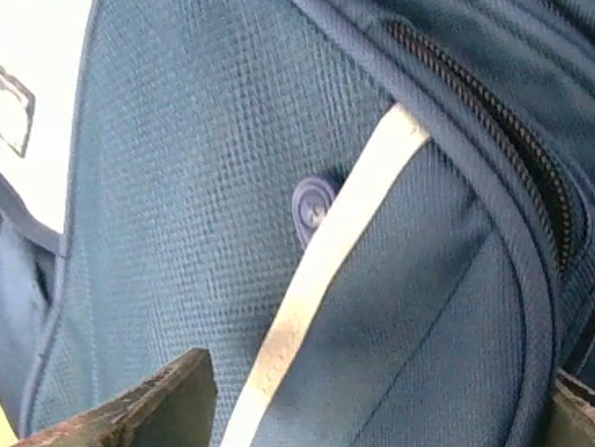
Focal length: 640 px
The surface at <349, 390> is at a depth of 12.6 cm.
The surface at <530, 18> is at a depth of 12.1 cm.
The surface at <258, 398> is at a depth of 14.1 cm.
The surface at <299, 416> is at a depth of 13.4 cm.
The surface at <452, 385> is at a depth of 11.3 cm.
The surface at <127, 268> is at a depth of 17.8 cm.
